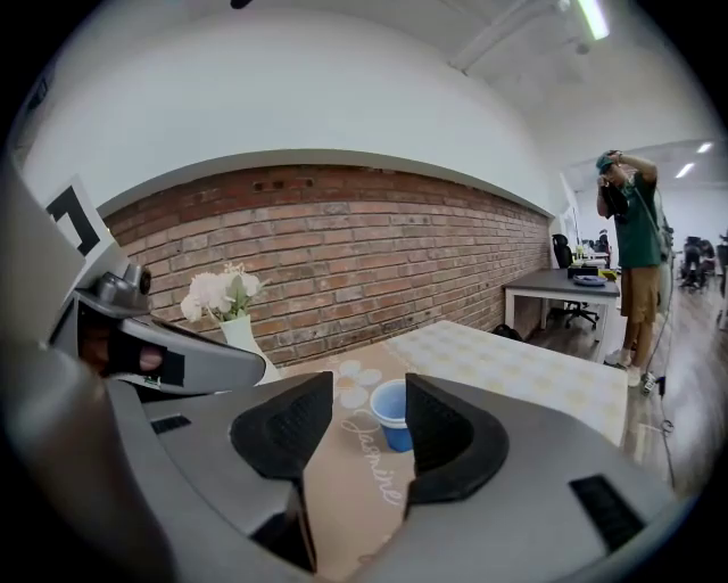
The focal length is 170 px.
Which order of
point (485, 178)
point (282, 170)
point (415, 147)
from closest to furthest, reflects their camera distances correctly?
point (282, 170) → point (415, 147) → point (485, 178)

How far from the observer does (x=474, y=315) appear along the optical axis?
994mm

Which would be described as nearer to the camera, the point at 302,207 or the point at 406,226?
the point at 302,207

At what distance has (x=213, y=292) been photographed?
0.718 ft

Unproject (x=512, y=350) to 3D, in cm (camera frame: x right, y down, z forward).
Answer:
(37.4, 15.6, 34.8)

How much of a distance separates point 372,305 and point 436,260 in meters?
0.42

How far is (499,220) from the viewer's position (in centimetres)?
108.7

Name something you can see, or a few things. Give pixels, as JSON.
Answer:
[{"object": "person", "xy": [629, 246]}]

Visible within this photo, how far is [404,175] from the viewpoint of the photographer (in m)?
0.75

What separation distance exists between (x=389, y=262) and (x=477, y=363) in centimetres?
52.0

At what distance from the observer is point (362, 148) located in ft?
1.73

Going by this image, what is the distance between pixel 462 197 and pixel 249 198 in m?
1.12

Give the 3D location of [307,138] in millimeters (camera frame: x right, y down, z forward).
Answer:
(-198, -512, 456)

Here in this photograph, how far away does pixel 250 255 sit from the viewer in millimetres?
543

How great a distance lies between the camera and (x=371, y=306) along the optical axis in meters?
0.72

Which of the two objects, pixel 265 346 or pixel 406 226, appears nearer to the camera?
pixel 265 346

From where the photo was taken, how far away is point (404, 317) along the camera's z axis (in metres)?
0.79

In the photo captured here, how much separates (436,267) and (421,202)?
34.0 centimetres
